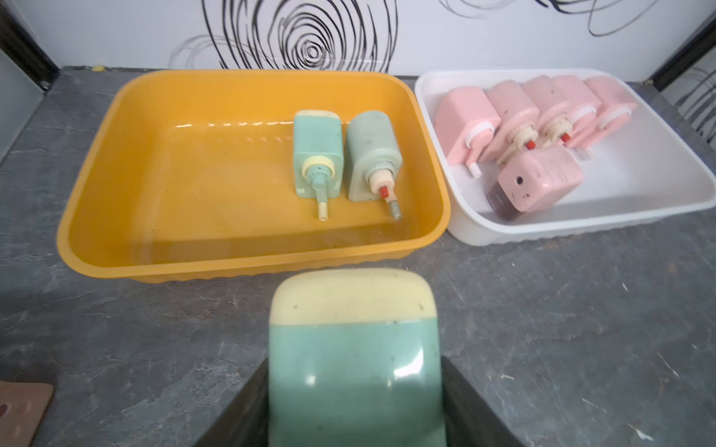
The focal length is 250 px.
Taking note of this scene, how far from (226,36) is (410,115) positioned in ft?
1.13

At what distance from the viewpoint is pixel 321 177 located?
10.22 inches

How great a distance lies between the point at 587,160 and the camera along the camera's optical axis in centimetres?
40.3

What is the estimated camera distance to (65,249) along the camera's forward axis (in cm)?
20.1

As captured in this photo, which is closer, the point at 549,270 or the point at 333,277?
the point at 333,277

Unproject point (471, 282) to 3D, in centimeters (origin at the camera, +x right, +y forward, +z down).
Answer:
(13.8, 29.8, 6.4)

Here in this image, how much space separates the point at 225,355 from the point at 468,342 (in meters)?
0.25

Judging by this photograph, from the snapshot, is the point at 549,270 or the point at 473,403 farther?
the point at 549,270

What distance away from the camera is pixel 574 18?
45.3cm

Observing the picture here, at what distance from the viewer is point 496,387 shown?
0.825 feet

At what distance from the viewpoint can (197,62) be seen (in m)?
0.44

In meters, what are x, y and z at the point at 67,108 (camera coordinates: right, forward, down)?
(-0.414, 0.359, -0.158)

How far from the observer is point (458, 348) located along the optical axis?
0.26 meters

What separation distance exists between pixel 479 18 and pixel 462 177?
292mm

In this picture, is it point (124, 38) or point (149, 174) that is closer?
point (149, 174)

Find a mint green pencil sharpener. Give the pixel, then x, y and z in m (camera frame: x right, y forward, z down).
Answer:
(355, 340), at (0.000, 0.073, 0.031)

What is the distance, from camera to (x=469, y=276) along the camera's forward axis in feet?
0.99

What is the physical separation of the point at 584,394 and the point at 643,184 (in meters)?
0.32
